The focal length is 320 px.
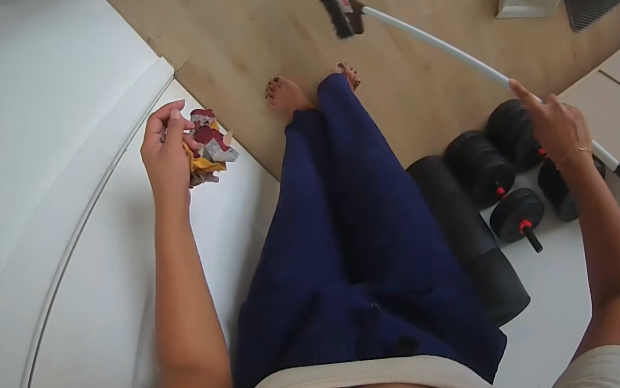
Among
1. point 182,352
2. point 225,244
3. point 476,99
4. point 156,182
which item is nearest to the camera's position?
point 182,352

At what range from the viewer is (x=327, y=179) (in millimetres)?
611

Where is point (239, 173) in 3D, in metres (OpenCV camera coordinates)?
(-0.190, -0.053, 0.856)

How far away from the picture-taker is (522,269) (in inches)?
28.37

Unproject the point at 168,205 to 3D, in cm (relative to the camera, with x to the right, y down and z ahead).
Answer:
(-15.7, 1.4, 33.4)

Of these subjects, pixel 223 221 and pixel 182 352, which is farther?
pixel 223 221

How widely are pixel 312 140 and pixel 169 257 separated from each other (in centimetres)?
46.6

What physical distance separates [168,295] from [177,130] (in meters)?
0.190

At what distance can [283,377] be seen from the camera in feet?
0.756

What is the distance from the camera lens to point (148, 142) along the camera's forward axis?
13.41 inches

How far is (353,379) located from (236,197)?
2.020ft

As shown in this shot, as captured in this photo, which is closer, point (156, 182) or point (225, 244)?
point (156, 182)

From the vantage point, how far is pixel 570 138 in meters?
0.309

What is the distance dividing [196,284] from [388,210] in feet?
1.037

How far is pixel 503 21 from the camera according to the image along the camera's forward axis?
76.6cm

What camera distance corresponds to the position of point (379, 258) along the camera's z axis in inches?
17.74

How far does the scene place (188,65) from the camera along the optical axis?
796 millimetres

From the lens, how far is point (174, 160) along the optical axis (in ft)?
1.109

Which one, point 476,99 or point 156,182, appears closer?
point 156,182

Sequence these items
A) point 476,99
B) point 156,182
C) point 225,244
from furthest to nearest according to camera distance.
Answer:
1. point 476,99
2. point 225,244
3. point 156,182

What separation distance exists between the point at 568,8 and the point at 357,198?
107.5 cm

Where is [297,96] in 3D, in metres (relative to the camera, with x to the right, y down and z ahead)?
(-0.034, -0.269, 0.868)

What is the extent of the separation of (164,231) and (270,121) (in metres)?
0.667
